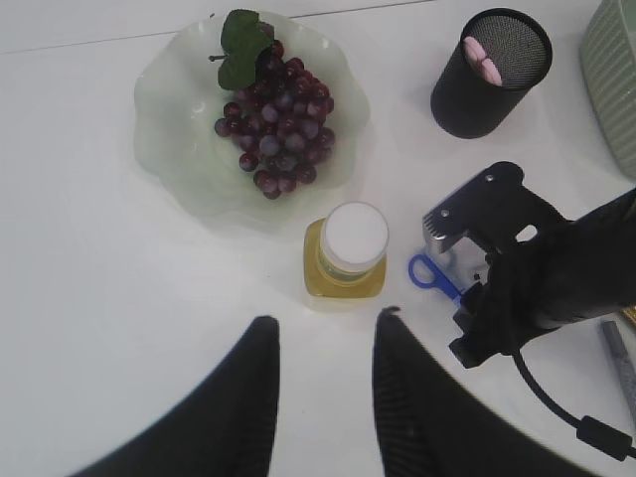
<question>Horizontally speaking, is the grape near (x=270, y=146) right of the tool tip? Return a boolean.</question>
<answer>False</answer>
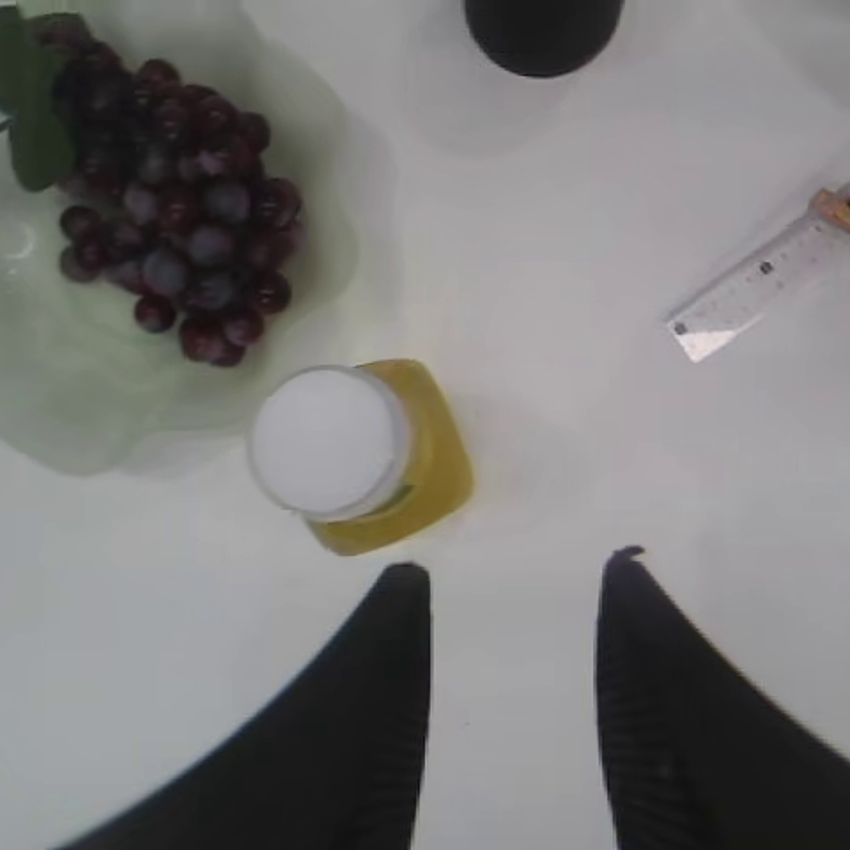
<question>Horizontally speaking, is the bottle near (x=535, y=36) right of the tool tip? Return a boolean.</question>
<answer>True</answer>
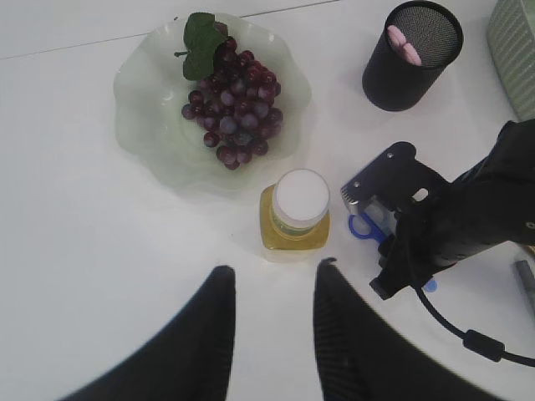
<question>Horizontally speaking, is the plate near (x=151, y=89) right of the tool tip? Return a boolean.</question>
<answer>False</answer>
